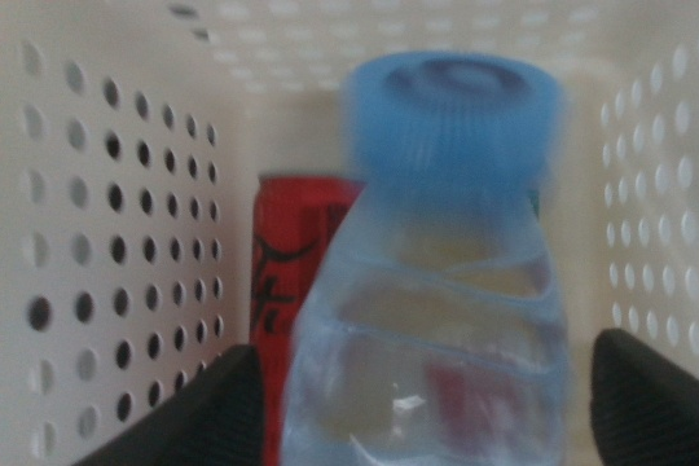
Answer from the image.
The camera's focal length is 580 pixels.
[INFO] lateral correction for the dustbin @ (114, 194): Left by 3.6 in
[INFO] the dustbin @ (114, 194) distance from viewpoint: 6.8 in
